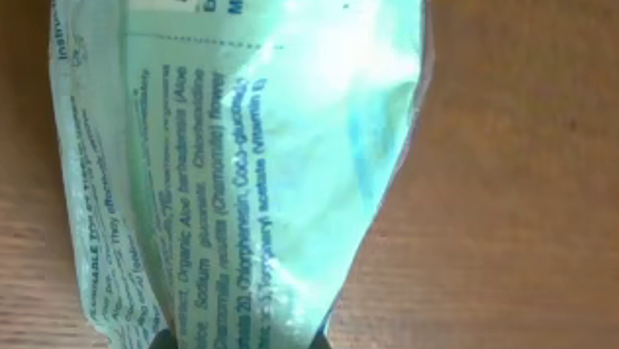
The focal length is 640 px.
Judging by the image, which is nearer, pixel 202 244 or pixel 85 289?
pixel 202 244

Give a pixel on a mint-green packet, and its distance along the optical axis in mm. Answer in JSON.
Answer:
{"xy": [243, 118], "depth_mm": 62}

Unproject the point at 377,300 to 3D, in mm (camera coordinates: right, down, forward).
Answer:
(20, 38, 200)

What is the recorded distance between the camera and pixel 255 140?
0.205 ft

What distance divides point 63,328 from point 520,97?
5.89 inches

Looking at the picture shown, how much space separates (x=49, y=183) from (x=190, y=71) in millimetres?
96

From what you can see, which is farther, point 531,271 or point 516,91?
point 531,271

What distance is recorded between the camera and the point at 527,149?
0.698ft

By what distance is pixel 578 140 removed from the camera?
0.731 ft

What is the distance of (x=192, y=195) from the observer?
0.211 ft

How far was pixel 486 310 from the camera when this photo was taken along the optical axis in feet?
0.734

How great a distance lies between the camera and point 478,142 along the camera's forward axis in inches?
7.97

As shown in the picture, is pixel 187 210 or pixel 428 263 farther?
pixel 428 263

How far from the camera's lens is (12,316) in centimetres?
14.8

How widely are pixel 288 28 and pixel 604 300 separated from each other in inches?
8.95

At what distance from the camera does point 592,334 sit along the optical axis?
0.253 metres

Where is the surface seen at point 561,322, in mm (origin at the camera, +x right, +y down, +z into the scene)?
(88, 52, 243)
